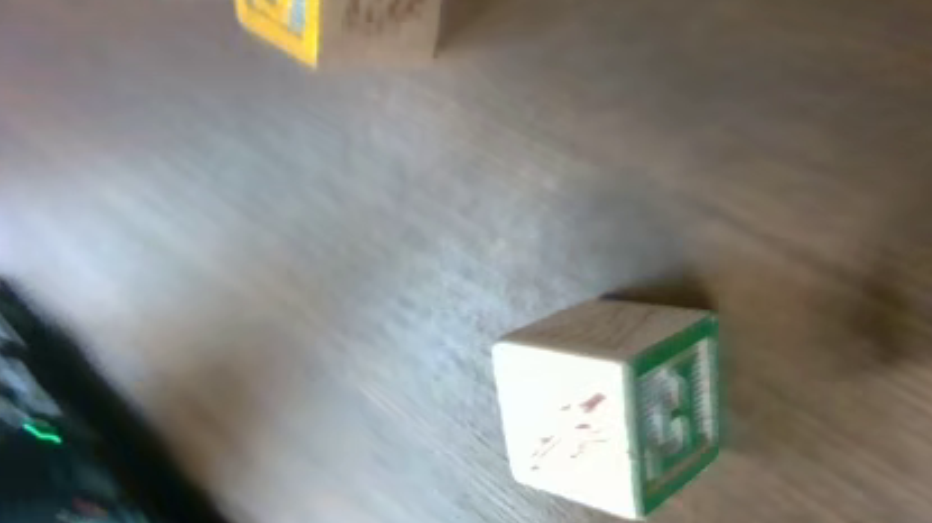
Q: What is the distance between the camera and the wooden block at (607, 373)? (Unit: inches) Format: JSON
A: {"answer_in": 4.7}
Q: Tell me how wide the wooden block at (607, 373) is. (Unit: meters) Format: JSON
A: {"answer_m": 0.043}
